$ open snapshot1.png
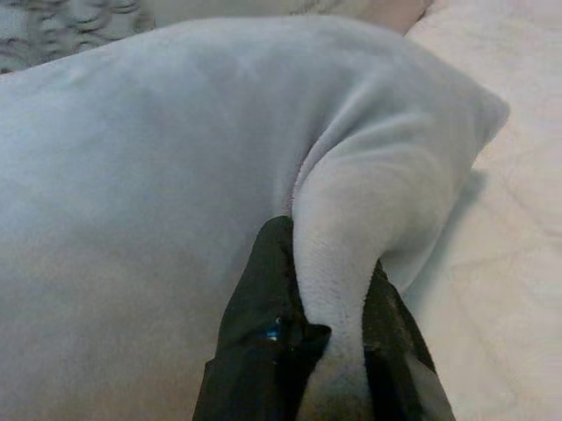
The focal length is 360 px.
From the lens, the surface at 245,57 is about 118 mm away.
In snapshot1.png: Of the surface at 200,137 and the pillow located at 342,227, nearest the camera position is the pillow located at 342,227.
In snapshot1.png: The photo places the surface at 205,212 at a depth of 96 mm.
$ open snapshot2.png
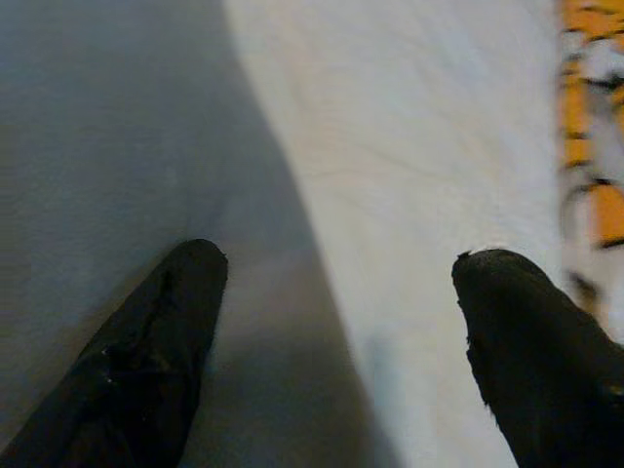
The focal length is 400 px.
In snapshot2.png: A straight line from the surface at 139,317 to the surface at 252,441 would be 46 mm long.
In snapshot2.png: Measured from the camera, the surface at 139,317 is 67 mm away.
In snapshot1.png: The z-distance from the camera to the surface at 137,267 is 84 mm.
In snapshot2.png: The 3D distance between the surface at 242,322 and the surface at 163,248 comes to 29 mm.
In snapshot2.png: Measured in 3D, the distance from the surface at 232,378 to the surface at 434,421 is 114 mm.
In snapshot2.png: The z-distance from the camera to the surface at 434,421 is 174 mm.
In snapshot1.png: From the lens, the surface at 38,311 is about 74 mm away.
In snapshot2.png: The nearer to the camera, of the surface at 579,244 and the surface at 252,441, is the surface at 252,441.
